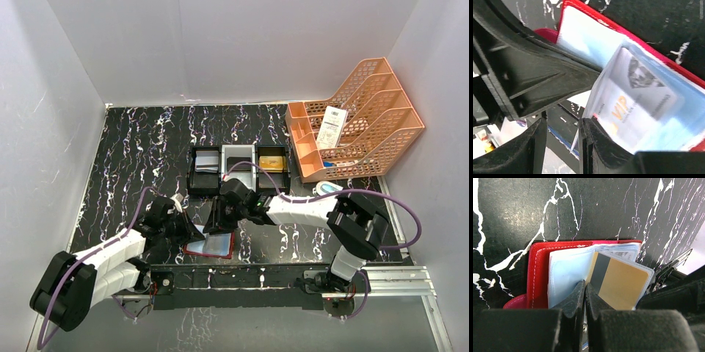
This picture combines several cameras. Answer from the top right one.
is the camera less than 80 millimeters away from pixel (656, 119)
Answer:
nope
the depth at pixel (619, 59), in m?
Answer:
0.164 meters
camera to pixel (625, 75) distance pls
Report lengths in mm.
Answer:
164 millimeters
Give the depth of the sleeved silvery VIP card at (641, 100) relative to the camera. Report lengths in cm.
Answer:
16.0 centimeters
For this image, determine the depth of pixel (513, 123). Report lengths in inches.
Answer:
18.1 inches
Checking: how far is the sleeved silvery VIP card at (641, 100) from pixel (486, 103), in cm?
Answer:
11.7 centimeters
